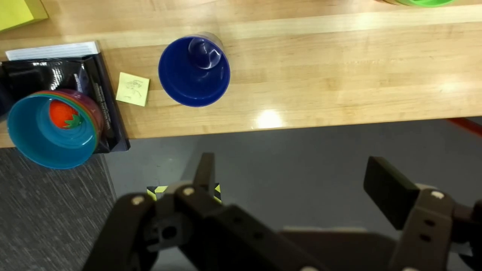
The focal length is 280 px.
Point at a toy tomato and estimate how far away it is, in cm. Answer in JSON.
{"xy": [62, 115], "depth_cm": 39.4}
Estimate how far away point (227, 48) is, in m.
0.477
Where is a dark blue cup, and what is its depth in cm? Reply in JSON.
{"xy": [194, 71], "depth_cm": 45.5}
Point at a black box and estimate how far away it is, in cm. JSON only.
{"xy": [37, 71], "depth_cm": 43.1}
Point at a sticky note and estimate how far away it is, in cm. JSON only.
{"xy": [133, 89], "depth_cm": 49.3}
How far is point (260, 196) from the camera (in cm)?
184.3
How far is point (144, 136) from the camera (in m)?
0.550
